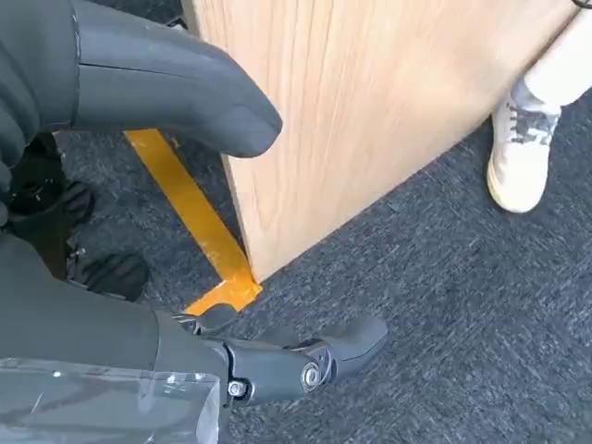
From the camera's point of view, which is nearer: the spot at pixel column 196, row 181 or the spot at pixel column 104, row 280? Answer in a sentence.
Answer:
Comparing the spot at pixel column 196, row 181 with the spot at pixel column 104, row 280, the nearer to the camera is the spot at pixel column 104, row 280.
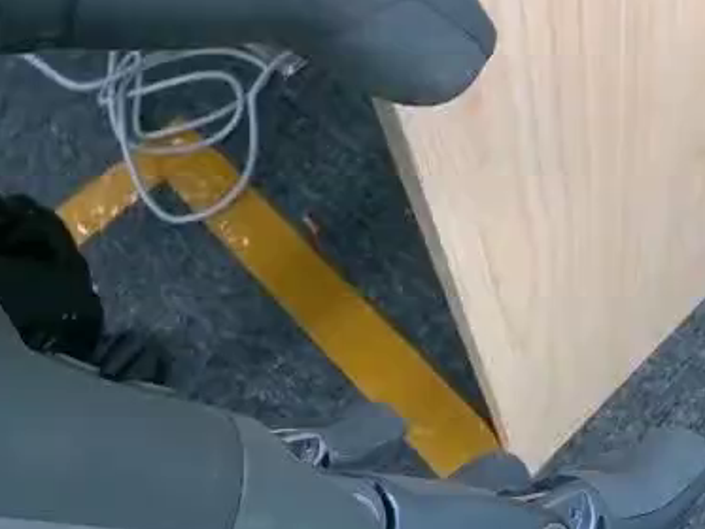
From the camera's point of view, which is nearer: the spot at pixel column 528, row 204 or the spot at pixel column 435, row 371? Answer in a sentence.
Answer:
Comparing the spot at pixel column 528, row 204 with the spot at pixel column 435, row 371, the nearer to the camera is the spot at pixel column 528, row 204.
